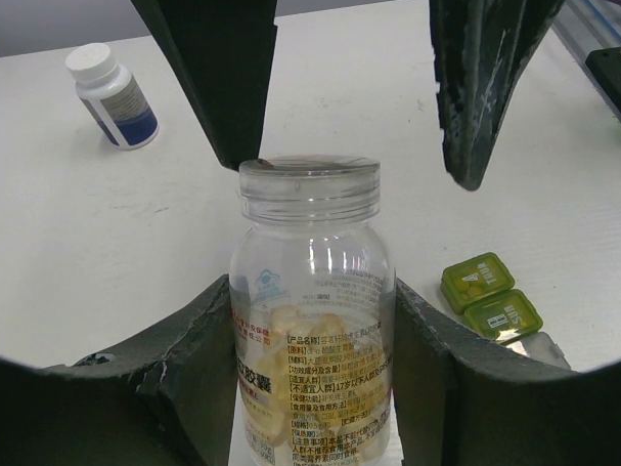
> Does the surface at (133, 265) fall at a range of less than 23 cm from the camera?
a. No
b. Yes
a. No
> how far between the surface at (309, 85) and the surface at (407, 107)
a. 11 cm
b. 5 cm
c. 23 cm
a. 11 cm
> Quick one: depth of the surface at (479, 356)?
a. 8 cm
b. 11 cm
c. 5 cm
a. 8 cm
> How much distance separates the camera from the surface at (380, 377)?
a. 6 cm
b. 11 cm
b. 11 cm
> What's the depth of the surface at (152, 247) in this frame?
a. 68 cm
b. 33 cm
b. 33 cm
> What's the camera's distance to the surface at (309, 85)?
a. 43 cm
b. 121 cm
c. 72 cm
a. 43 cm
